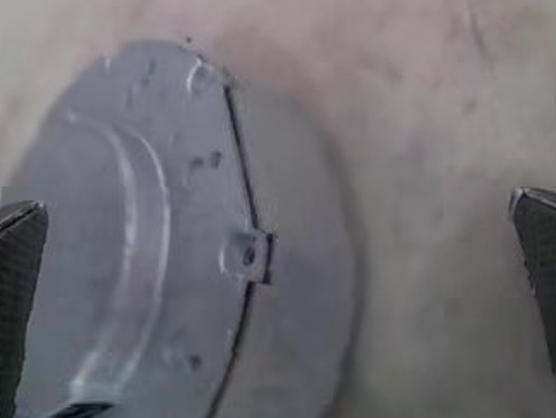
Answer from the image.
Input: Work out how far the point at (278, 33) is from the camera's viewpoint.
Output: 6.0 in
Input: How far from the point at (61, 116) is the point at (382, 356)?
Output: 2.9 in
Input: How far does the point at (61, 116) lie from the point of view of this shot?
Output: 5.0 in
